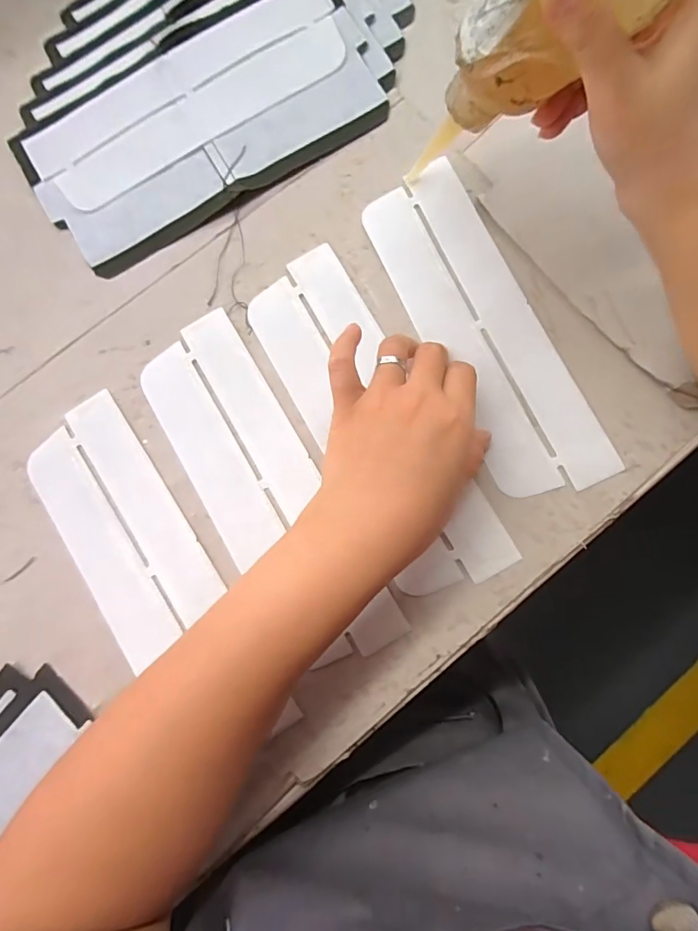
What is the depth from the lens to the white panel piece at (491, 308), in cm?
29.4
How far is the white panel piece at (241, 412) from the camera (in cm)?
28.3
